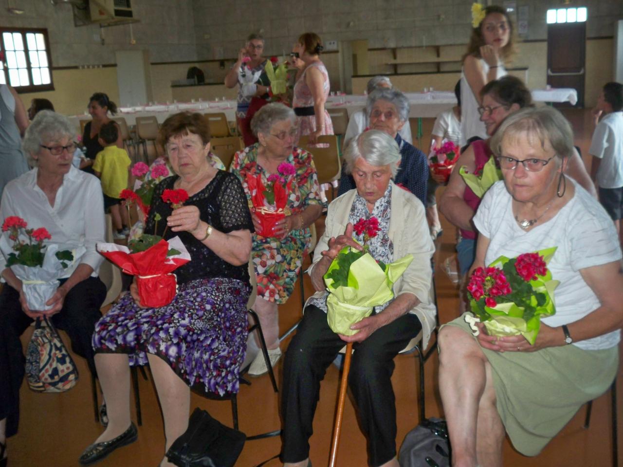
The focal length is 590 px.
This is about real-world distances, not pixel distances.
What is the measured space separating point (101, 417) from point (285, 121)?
177 centimetres

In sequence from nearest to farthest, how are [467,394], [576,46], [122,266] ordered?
[467,394] < [122,266] < [576,46]

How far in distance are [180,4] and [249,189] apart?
17131 mm

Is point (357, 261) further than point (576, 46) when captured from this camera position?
No

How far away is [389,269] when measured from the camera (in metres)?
2.01

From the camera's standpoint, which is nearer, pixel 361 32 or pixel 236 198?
pixel 236 198

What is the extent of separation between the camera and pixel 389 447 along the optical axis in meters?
2.12

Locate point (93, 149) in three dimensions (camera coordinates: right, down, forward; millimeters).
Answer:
(-2311, -894, 6215)

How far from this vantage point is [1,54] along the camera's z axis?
12492 mm

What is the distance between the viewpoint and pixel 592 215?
1.89m

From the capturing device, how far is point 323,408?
9.18ft

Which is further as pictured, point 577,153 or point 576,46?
point 576,46

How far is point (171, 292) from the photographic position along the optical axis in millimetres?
2303

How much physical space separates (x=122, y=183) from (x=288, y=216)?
10.2 feet

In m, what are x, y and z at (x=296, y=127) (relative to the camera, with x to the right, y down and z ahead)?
(-0.08, -0.61, 3.36)

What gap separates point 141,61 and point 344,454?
1637cm

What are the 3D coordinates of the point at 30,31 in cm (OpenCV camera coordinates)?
(-661, -476, 1383)

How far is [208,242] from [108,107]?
4.53 metres

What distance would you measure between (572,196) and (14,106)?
4.07 m

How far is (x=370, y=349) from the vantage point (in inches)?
84.8

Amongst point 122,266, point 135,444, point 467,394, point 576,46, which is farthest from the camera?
point 576,46

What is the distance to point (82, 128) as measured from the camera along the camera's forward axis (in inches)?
363

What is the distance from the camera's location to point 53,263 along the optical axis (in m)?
2.61
